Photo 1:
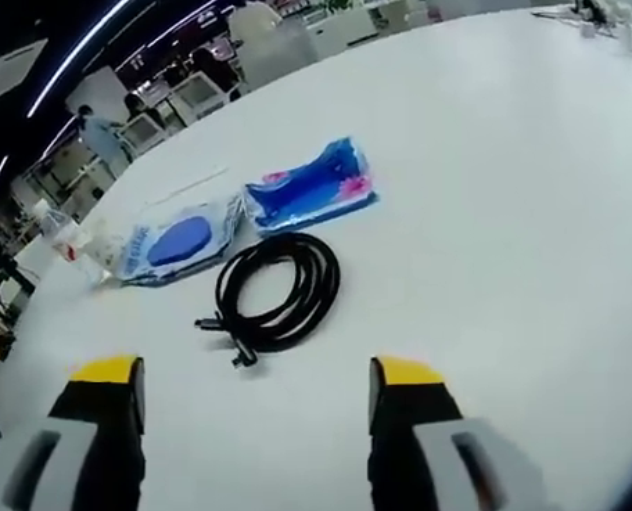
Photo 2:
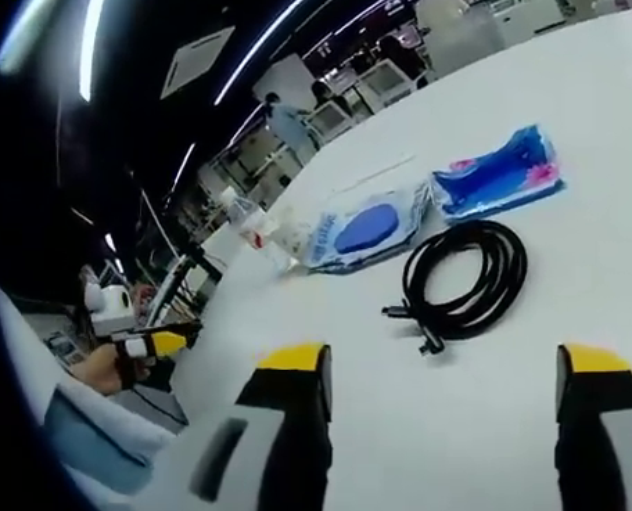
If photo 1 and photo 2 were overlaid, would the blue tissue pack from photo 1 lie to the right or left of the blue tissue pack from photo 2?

left

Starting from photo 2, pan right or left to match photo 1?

right

